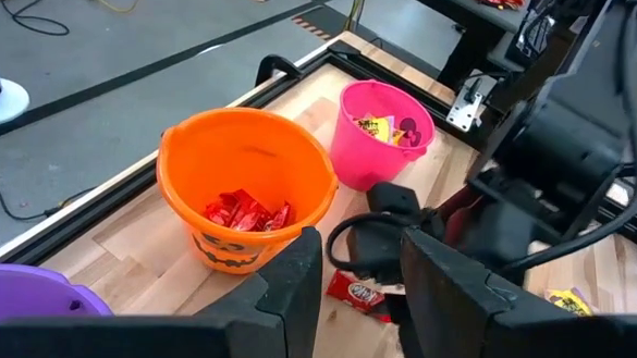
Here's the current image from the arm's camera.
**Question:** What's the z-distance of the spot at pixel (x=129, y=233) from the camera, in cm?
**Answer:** 40.4 centimetres

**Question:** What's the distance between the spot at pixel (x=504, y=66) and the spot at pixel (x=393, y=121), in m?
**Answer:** 0.580 metres

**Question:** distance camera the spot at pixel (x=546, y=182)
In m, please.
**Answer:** 0.225 metres

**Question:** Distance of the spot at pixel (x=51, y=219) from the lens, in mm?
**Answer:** 383 millimetres

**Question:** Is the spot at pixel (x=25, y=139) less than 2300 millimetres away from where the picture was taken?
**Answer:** Yes

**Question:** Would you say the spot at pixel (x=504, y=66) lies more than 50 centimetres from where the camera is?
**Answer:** Yes

